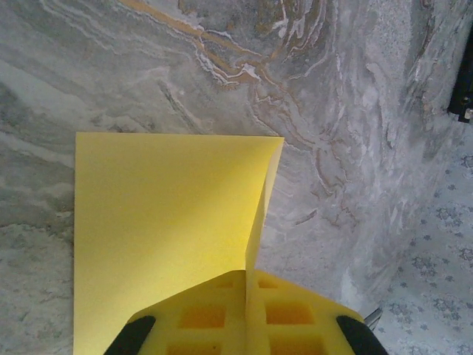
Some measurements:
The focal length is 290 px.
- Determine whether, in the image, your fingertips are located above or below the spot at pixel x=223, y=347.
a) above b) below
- a
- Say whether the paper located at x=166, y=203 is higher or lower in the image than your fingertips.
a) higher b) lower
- a
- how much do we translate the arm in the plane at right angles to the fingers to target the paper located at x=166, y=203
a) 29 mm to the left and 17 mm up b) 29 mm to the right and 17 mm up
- a
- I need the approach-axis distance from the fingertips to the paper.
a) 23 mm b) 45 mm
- a
